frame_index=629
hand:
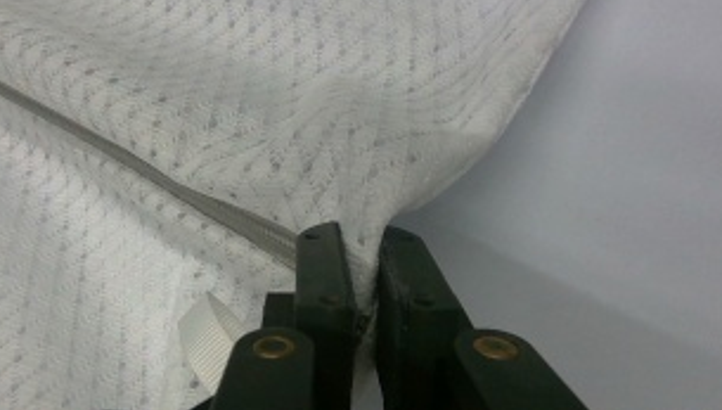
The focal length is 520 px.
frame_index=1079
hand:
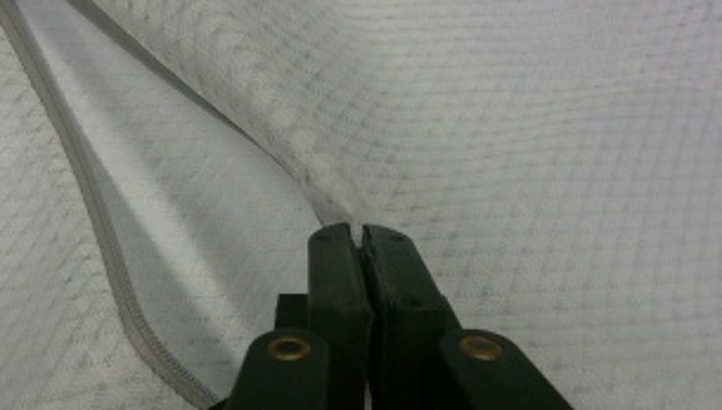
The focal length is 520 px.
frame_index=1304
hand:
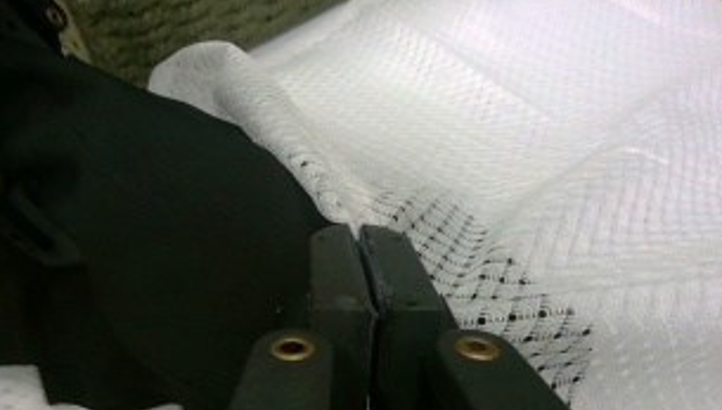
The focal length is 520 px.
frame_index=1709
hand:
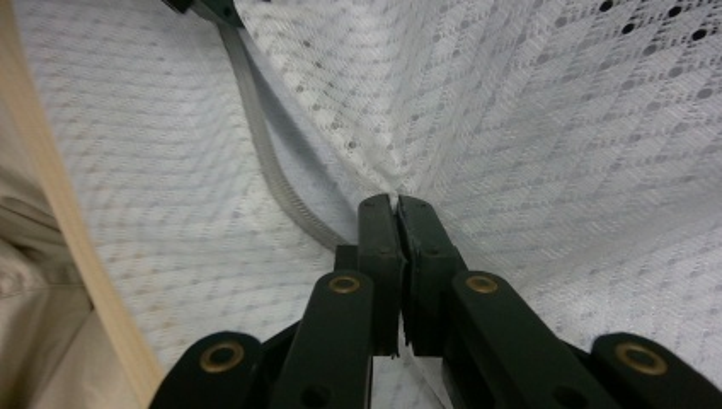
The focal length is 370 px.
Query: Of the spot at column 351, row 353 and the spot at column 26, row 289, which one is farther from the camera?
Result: the spot at column 26, row 289
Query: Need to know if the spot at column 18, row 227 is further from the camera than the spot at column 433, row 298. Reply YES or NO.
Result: YES
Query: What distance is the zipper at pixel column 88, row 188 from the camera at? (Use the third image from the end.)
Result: about 16.2 centimetres
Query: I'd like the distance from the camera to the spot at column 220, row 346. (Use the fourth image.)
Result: about 5.7 centimetres
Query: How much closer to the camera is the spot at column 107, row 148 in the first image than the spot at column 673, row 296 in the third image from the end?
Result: 4.0 centimetres
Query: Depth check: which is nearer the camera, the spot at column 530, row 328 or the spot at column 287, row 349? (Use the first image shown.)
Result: the spot at column 287, row 349
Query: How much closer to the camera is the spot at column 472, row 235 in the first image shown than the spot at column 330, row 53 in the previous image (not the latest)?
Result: 20.1 centimetres
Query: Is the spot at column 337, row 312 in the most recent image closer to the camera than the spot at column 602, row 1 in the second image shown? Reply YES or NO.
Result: YES
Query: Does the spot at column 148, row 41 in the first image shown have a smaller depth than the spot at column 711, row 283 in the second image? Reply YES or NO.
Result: YES
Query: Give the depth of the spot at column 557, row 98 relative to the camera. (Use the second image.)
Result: about 21.0 centimetres
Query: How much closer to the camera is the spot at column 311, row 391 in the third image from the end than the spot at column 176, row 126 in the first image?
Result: 6.8 centimetres
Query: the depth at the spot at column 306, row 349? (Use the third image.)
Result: about 7.1 centimetres
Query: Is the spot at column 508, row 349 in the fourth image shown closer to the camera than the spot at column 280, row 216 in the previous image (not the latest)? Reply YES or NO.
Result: YES
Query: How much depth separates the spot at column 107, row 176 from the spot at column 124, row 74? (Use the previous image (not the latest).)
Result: about 12.2 centimetres
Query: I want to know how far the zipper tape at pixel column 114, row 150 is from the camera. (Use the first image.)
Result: about 14.7 centimetres
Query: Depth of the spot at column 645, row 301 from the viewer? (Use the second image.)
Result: about 18.5 centimetres
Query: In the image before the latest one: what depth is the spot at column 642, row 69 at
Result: about 34.8 centimetres
